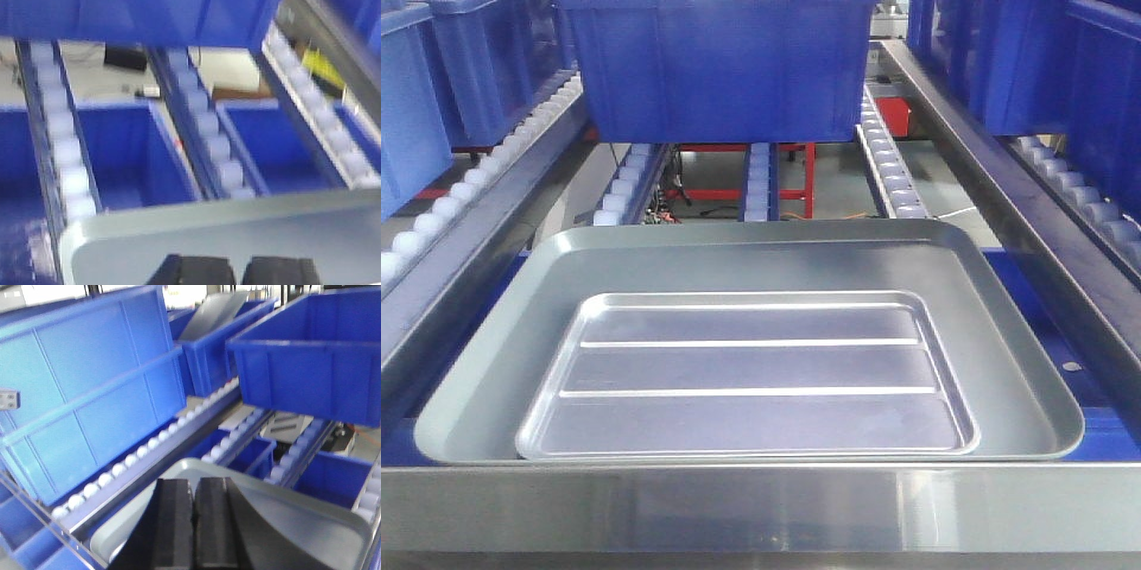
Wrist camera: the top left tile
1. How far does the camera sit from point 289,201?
49 centimeters
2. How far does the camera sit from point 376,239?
50 centimeters
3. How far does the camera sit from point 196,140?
61 centimeters
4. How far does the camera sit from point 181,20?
65 centimeters
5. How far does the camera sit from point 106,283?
41 centimeters
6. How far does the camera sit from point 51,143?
52 centimeters
